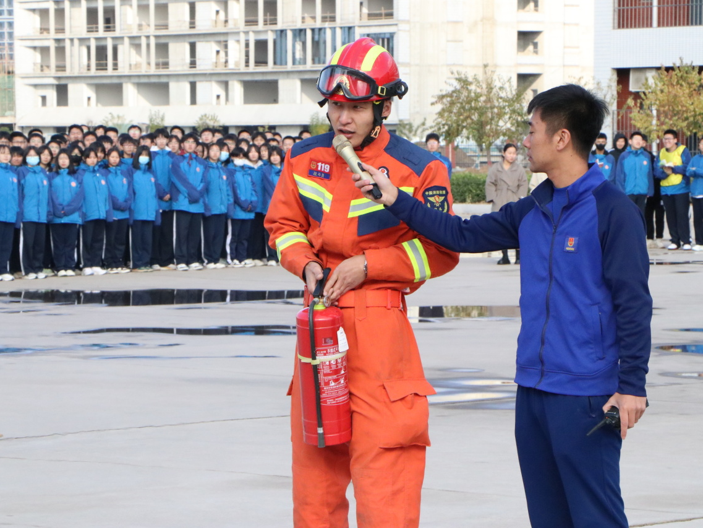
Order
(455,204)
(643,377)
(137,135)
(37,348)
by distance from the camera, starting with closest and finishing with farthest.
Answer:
(643,377), (37,348), (137,135), (455,204)

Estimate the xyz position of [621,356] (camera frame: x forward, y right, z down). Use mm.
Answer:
(3944, 867, 296)

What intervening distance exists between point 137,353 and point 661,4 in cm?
3890

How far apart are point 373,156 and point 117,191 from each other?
1520 centimetres

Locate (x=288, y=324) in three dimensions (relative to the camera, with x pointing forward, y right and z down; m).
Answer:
(13.02, -0.67, 0.64)

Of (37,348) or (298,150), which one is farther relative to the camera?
(37,348)

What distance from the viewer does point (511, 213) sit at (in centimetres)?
435

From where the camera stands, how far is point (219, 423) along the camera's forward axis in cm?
783

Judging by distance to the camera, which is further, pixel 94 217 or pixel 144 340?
pixel 94 217

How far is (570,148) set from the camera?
4.17m

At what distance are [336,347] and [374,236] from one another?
18.0 inches

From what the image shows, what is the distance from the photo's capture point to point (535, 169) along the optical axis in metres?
4.22

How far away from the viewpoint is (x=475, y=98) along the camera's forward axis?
183ft

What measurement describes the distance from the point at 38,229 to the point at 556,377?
49.4 ft

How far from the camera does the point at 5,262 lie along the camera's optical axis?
17837 millimetres

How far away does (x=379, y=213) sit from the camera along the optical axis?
4332 millimetres

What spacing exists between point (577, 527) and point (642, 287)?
81 cm

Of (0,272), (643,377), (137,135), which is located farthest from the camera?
(137,135)

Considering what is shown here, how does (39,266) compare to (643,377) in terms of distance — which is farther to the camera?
(39,266)

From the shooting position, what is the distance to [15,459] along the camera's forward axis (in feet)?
22.5

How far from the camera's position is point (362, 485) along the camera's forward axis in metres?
4.16

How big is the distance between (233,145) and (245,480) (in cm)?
1739

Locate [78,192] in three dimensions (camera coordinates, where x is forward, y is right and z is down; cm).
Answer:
(1846, -410, -107)
